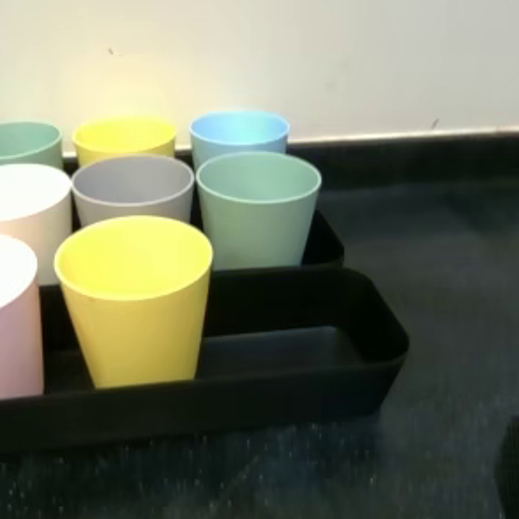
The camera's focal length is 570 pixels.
[request] Which way would a fan aimed from the grey cup at pixel [131, 186] at the mint cup at pixel [256, 186] push the air, right or left as seen by the camera?
A) right
B) left
[reply] A) right
[request] Which way does the yellow cup at pixel [135, 260] slide in the picture if it's pulled toward the mint cup at pixel [256, 186], right or left?
A) left
B) right
[reply] B) right
[request] If the robot was trying to centre the grey cup at pixel [131, 186], did its aim overshoot to the left?
A) yes
B) no
[reply] B) no
